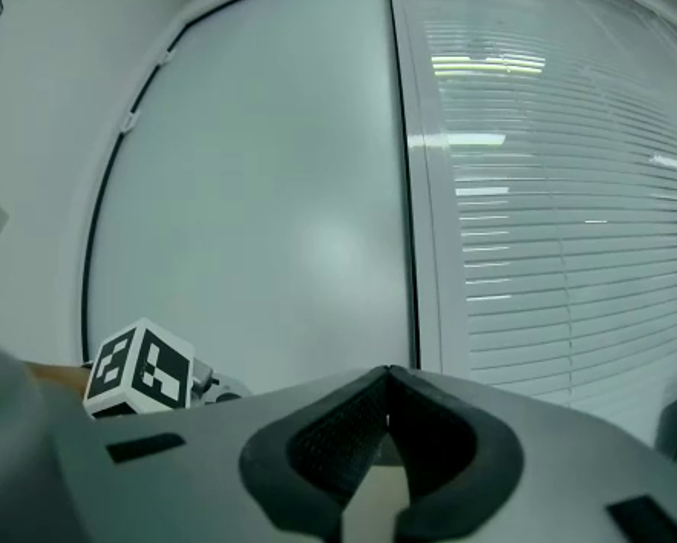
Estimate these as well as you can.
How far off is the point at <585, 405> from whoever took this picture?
Approximately 17.8 centimeters.

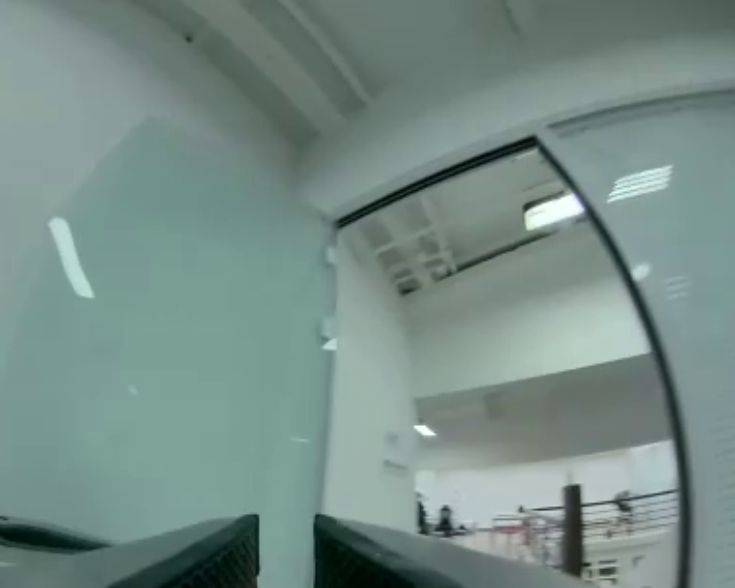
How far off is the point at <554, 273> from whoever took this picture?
Approximately 272.2 centimeters.

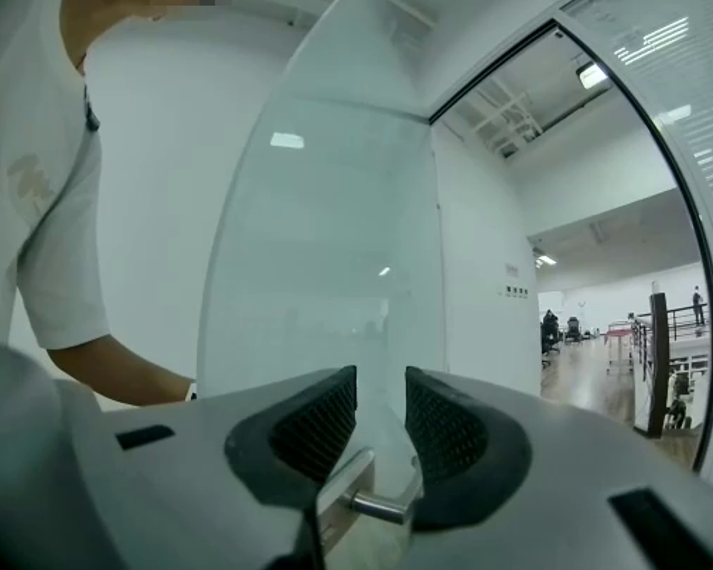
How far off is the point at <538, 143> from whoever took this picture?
Approximately 177.2 centimeters.

